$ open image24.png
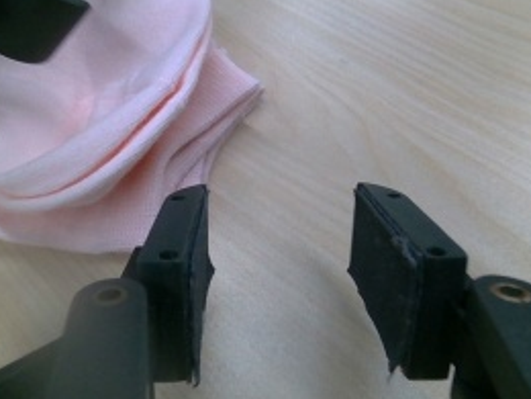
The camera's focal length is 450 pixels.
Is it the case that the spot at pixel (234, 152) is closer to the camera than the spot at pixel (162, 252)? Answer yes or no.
no

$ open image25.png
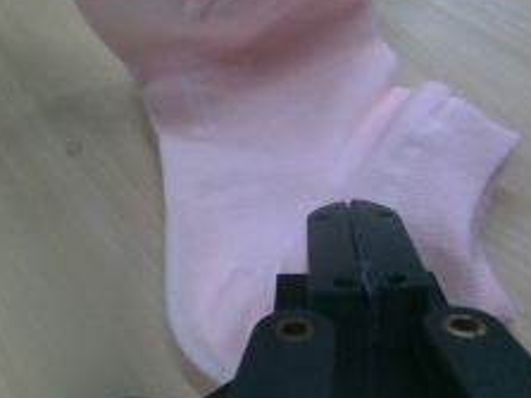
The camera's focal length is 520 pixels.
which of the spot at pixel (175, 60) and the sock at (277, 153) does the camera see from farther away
the spot at pixel (175, 60)

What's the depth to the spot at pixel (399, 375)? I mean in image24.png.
109 millimetres

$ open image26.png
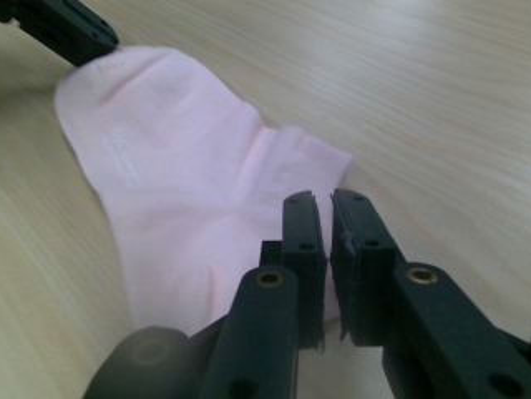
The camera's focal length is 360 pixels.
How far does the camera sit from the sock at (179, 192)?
154 millimetres

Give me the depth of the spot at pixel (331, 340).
107 millimetres

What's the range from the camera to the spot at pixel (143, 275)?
136 millimetres

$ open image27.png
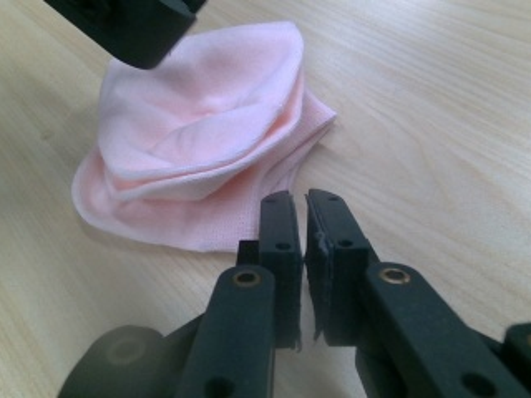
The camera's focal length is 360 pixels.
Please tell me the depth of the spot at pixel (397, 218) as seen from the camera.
128 millimetres

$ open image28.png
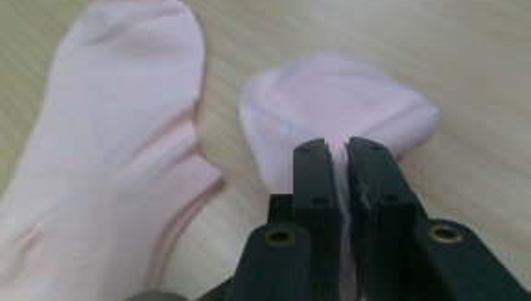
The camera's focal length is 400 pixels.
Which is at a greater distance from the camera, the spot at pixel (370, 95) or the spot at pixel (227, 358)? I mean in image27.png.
the spot at pixel (370, 95)

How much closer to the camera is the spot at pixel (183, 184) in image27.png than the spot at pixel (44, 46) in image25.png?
100 millimetres

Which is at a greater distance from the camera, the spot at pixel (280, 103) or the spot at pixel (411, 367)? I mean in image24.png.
the spot at pixel (280, 103)

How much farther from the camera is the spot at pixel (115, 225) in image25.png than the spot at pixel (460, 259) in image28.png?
86 millimetres

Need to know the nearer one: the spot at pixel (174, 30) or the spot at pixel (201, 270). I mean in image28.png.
the spot at pixel (201, 270)

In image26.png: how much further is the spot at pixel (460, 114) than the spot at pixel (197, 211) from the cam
32 millimetres

